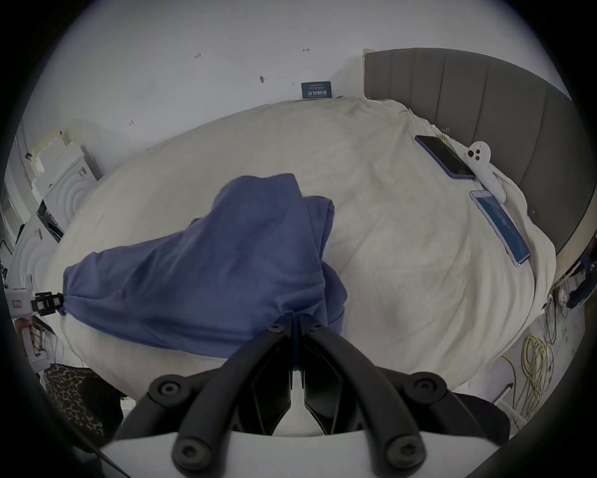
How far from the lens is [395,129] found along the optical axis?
353 millimetres

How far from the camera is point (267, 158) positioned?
0.313 meters

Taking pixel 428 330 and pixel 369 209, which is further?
pixel 369 209

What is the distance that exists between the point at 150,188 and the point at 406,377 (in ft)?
1.790

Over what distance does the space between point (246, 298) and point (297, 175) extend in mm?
203

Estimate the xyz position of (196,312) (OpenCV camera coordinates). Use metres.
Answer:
(-0.086, 0.061, 0.125)

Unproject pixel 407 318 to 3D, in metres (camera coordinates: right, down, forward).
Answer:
(0.096, 0.070, 0.127)

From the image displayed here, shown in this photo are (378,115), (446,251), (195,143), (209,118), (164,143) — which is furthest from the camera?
(209,118)

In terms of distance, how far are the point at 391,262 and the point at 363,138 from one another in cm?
29.7

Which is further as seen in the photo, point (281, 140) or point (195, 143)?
point (195, 143)

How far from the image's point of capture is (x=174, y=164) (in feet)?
1.285

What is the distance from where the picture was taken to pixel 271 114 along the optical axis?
1.883 ft

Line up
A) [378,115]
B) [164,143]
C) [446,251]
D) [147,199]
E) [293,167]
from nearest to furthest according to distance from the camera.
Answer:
[446,251]
[293,167]
[147,199]
[378,115]
[164,143]

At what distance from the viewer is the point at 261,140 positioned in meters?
0.380

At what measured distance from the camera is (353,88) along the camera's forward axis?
791 mm

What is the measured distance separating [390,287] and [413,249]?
5.4 cm

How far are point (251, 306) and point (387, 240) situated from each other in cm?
15.0

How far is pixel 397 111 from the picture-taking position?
0.432 meters

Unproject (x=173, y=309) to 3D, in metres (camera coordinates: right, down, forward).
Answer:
(-0.112, 0.063, 0.124)

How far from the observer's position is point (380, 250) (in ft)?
0.559

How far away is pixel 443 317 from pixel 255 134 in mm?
532

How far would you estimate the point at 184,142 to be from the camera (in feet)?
1.802
